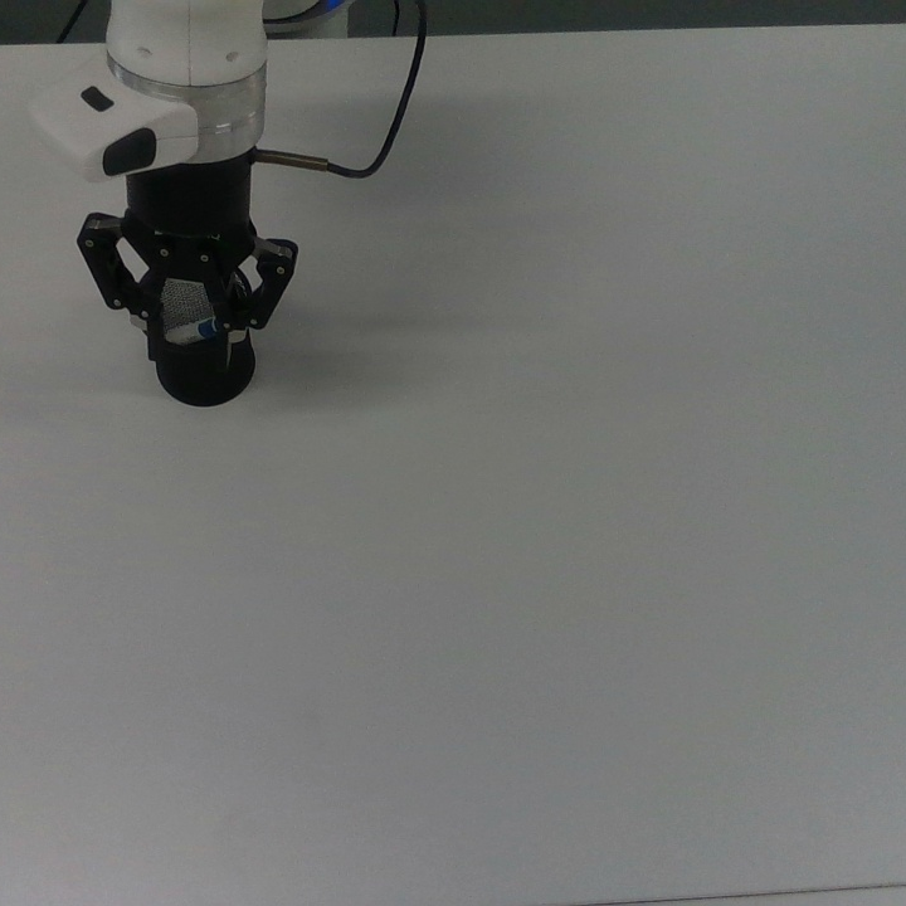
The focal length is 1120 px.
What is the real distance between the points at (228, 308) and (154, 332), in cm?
5.9
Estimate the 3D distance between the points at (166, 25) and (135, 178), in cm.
10.5
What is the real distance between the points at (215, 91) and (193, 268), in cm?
14.3
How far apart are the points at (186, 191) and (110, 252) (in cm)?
9.1
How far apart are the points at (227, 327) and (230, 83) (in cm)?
18.7
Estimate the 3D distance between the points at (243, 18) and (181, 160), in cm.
10.0
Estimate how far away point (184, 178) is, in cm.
63.7
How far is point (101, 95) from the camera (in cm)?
59.8
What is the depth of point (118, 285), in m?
0.728
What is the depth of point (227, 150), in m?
0.626
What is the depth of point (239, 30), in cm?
58.5
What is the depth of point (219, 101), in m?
0.601
